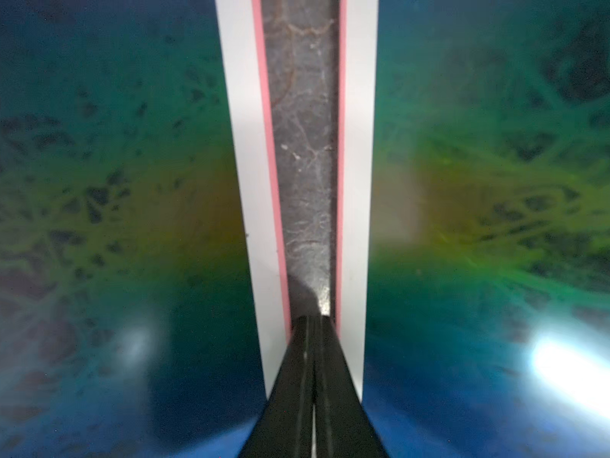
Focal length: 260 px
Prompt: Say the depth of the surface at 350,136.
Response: approx. 0.081 meters

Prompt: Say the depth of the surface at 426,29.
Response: approx. 0.071 meters

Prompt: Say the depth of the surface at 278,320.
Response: approx. 0.089 meters

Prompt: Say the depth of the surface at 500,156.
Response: approx. 0.077 meters

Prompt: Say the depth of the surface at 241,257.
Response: approx. 0.083 meters

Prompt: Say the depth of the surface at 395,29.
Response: approx. 0.073 meters

